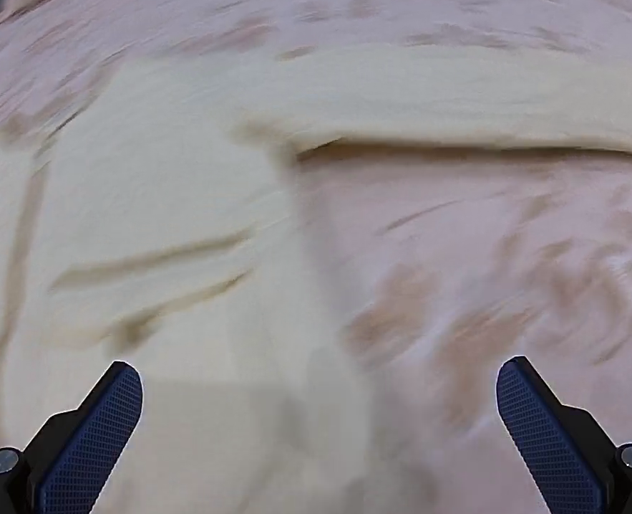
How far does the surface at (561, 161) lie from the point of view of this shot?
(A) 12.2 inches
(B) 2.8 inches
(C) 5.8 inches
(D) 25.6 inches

A

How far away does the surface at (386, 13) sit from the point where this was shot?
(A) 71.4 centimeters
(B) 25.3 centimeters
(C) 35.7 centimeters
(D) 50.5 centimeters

D

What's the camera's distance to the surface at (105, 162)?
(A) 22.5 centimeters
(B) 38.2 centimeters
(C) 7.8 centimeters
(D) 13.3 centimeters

B

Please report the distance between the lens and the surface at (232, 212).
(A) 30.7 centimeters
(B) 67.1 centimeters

A

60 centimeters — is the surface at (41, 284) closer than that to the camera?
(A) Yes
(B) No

A

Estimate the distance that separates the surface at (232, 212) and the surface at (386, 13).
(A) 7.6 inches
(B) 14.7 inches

B

